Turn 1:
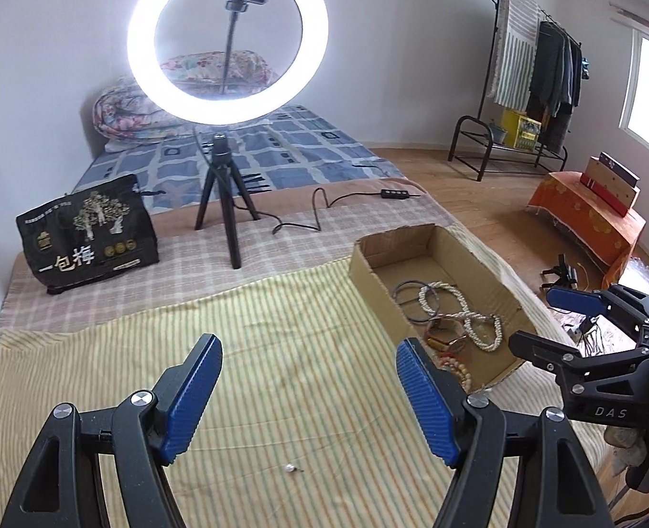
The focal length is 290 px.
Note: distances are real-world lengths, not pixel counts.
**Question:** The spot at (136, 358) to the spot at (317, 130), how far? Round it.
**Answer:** 107 centimetres

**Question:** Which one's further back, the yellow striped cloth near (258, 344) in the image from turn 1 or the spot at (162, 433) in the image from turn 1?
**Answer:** The yellow striped cloth near (258, 344) in the image from turn 1

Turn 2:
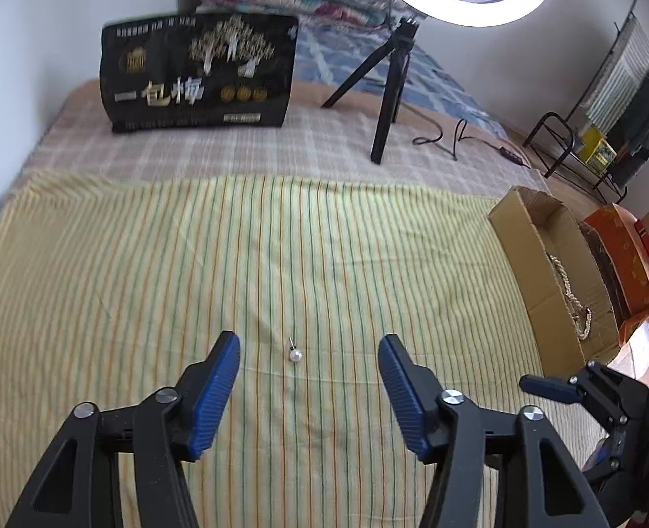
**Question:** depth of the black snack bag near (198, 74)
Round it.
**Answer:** 27 centimetres

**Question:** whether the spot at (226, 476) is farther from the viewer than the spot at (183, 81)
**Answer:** Nope

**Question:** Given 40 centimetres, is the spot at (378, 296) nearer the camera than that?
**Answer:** Yep

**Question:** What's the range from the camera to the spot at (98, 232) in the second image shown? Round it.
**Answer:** 21 centimetres

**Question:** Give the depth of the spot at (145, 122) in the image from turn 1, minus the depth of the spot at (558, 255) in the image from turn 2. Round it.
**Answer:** 47 centimetres

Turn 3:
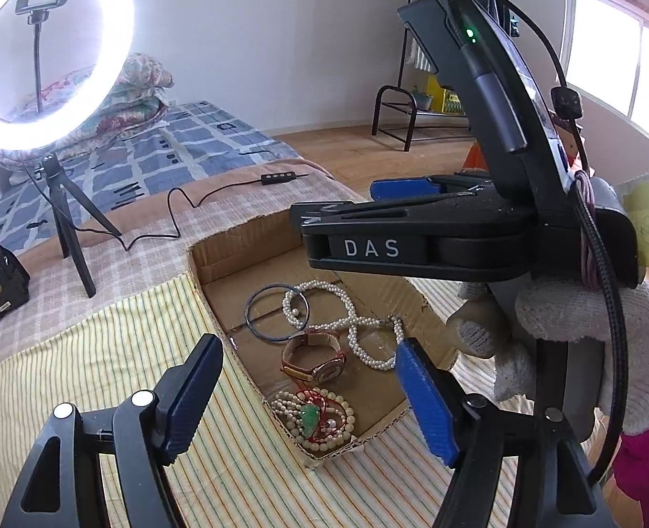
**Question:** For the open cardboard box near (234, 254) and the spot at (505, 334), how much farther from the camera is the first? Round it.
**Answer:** 24 centimetres

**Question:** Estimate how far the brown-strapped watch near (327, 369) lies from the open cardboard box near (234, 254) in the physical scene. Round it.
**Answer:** 18 centimetres

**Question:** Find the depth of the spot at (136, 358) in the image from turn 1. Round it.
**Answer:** 30 centimetres

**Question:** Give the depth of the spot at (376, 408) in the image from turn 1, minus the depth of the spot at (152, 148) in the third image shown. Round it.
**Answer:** -46 centimetres

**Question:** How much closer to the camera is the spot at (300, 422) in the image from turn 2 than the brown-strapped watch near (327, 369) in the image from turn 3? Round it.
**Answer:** 6 centimetres

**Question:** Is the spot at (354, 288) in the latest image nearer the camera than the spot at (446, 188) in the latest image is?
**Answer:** Nope

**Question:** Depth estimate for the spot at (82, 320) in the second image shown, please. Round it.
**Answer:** 17 centimetres

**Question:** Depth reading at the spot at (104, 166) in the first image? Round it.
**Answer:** 77 centimetres

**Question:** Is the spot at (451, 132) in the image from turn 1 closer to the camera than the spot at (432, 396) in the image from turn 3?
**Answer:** Nope

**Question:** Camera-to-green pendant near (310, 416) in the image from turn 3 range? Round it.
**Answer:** 22 centimetres

